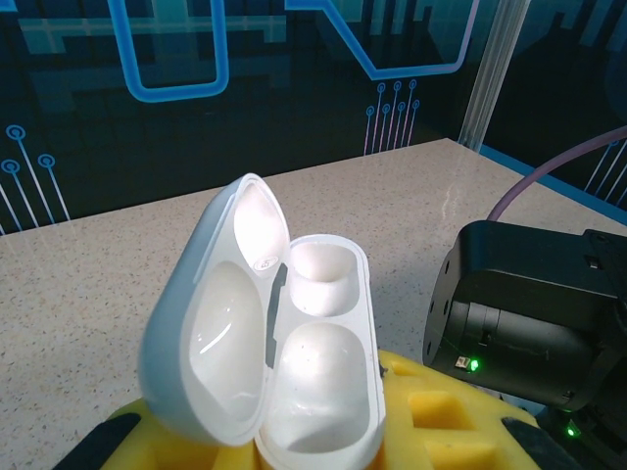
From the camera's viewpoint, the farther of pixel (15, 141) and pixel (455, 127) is pixel (455, 127).
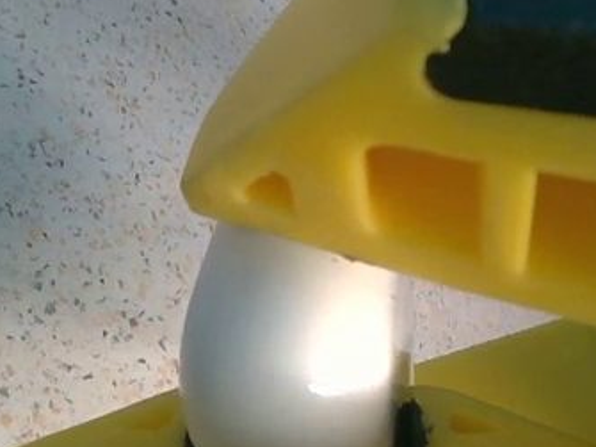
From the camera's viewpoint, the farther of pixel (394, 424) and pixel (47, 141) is pixel (47, 141).
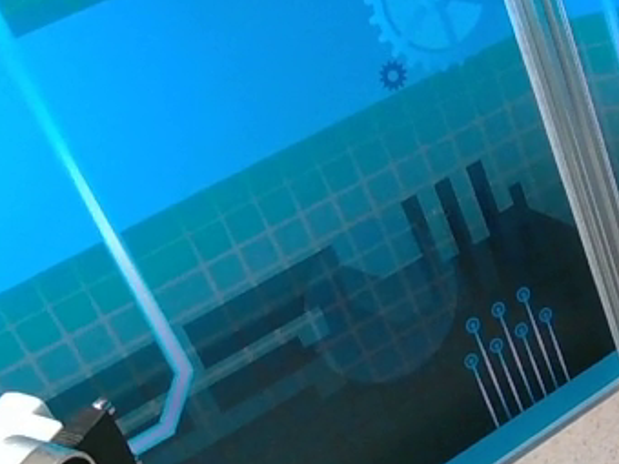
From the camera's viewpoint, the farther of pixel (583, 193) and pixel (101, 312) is pixel (583, 193).
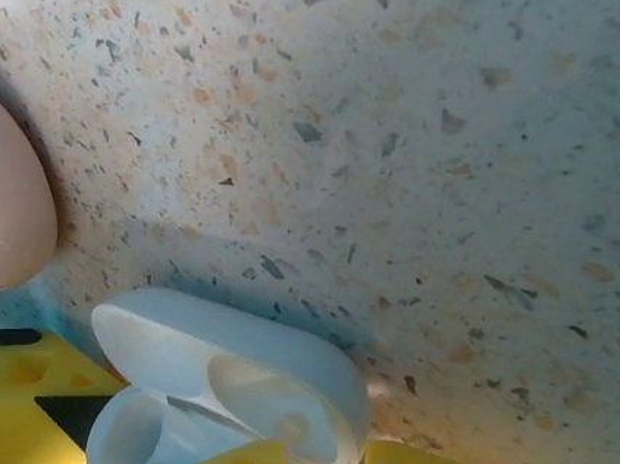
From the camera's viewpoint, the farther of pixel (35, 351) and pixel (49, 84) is pixel (35, 351).
